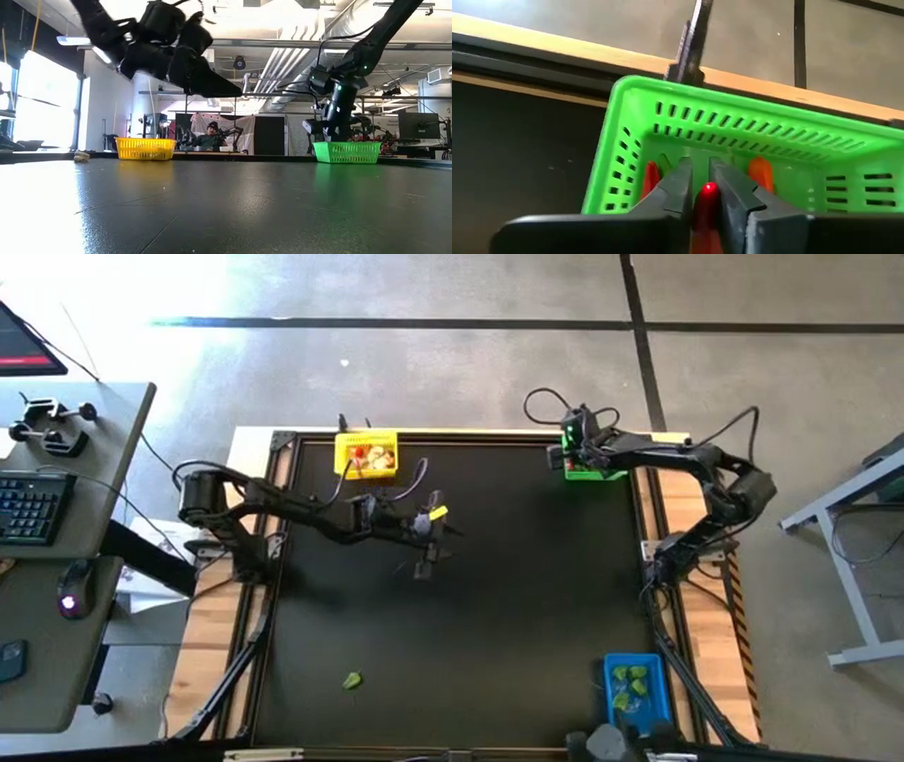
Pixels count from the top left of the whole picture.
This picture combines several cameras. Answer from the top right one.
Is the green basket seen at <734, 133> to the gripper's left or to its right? right
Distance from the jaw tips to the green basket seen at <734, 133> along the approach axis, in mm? 31 millimeters
